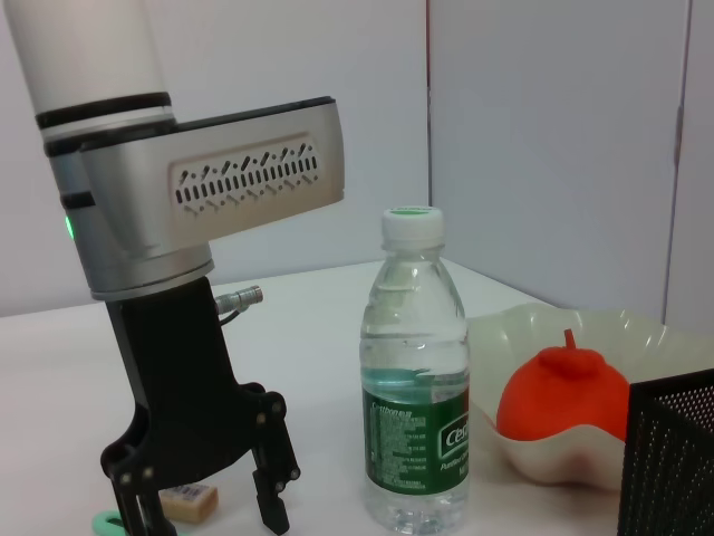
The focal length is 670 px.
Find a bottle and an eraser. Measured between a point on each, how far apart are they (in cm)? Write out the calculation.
Bottle: at (415, 381), depth ≈ 34.8 cm
Eraser: at (191, 506), depth ≈ 38.8 cm
Offset across the image ≈ 14.7 cm
Depth offset = 38.8 - 34.8 = 4.0 cm
Straight-line distance = √(offset across the image² + depth offset²) = √(14.7² + 4.0²) = 15.2 cm
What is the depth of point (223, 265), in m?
0.860
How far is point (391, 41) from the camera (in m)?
0.871
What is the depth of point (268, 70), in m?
0.819
